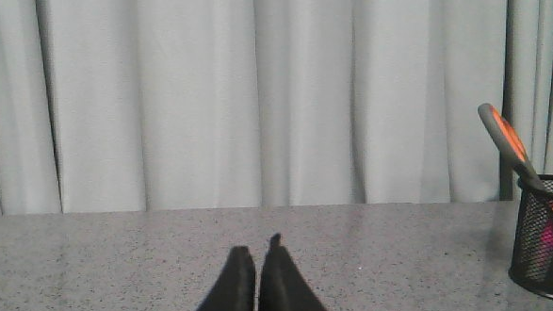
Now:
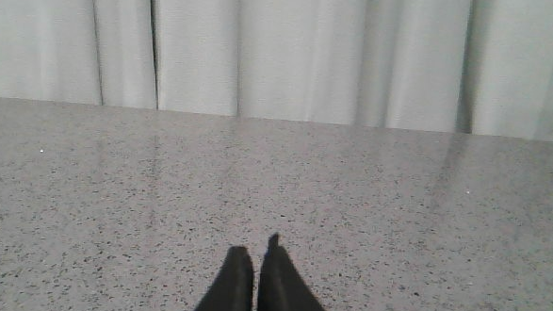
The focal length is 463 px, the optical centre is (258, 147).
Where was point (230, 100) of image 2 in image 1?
[137, 195]
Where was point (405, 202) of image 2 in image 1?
hidden
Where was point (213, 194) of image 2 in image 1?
[115, 307]
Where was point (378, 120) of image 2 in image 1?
[281, 199]
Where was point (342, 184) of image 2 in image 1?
hidden
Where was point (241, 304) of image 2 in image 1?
on the gripper
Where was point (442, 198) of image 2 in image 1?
[337, 277]
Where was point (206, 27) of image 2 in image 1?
[107, 129]
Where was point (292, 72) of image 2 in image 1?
[196, 162]
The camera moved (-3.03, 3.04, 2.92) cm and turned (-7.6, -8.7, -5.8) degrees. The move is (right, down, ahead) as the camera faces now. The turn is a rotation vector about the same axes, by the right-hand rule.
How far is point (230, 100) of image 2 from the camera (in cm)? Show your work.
Match in image 1: (137, 195)
Lens distortion: small
With the camera's turn undone = (137, 195) rotated by (7.6, 8.7, 5.8) degrees = (209, 124)
Shift in y = 124 - 100 = 24 px
Pixels from centre = 124 - 147 = -23 px
Depth = (focal length · move down - pixels from centre · move ahead) / shift = (463 · 3.04 - (-23) · 2.92) / 24 = (1407.52 - (-67.16)) / 24 = 1474.68 / 24 = 61.4 cm
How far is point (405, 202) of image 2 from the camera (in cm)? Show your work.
Match in image 1: hidden, so can't triangulate
Depth by eye ≈ 40.5 cm
